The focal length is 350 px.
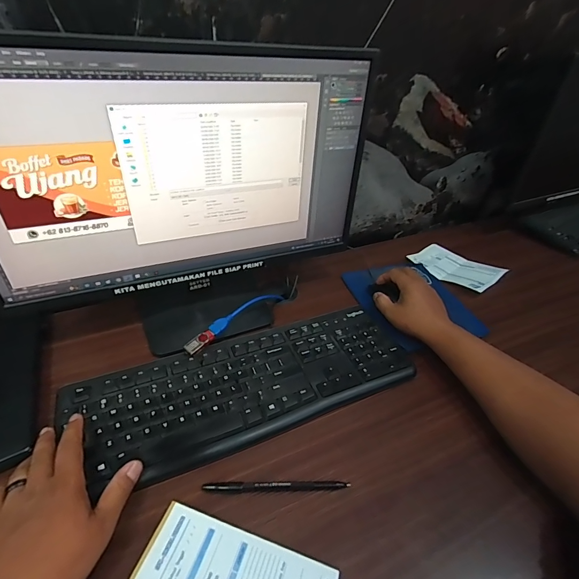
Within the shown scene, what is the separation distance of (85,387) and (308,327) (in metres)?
0.30

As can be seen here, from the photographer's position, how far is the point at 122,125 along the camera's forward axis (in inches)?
14.81

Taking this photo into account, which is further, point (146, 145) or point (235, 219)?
point (235, 219)

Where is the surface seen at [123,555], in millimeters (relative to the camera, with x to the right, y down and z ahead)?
(-148, 238, 315)

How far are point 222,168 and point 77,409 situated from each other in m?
0.34

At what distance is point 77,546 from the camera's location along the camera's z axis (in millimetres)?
280

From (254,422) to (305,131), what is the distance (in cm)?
37.3

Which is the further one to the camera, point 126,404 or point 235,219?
point 235,219

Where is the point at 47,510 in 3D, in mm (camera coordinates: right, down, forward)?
(-201, 184, 293)

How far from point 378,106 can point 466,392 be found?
493 millimetres

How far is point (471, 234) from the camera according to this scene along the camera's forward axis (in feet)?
3.09

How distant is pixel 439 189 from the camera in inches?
32.28

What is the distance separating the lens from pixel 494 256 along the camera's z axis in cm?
97.5

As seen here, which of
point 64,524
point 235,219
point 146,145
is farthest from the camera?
point 235,219

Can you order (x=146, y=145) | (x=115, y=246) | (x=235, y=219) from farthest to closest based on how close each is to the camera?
1. (x=235, y=219)
2. (x=115, y=246)
3. (x=146, y=145)

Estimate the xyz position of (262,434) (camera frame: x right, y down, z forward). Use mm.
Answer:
(-31, 166, 403)

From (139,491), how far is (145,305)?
0.28 metres

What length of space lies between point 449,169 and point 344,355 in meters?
0.56

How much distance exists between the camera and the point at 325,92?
45.0 centimetres

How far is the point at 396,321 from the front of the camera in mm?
539

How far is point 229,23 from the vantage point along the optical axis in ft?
1.51

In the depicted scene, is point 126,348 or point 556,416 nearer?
point 556,416

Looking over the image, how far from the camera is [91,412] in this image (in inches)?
15.86
